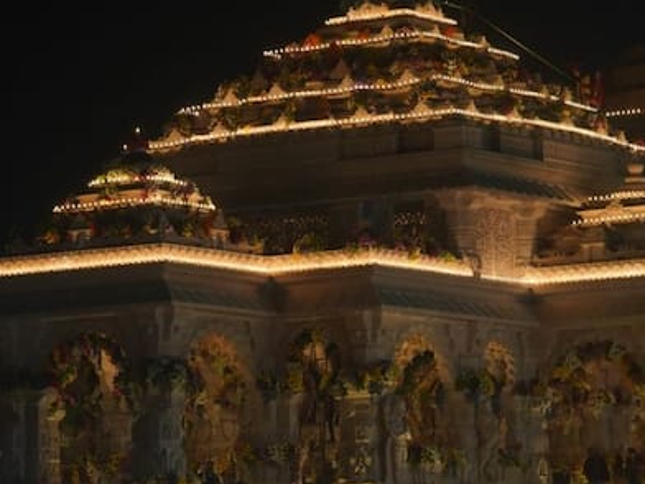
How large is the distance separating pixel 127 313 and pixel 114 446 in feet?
9.65

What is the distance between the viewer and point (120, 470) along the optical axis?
239ft

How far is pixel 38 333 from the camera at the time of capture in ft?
242

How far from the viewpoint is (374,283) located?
240ft

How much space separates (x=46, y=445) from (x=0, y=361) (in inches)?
88.1

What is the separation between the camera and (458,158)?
248 ft

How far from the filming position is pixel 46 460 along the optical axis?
73.6 meters

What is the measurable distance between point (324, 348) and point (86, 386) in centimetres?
450

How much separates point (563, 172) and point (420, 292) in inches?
226

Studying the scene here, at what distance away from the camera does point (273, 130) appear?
78245 millimetres

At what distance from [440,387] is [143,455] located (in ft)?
21.5

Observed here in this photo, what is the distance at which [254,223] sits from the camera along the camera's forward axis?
256ft

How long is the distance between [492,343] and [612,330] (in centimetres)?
233

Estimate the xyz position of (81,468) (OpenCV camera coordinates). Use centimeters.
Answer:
(-444, 417, 7348)

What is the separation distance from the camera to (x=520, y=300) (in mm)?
77000

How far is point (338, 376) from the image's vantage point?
7342 cm

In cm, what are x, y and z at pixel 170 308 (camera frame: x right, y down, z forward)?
(-272, 119, 7136)

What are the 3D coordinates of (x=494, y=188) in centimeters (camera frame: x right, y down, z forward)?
(327, -102, 7591)
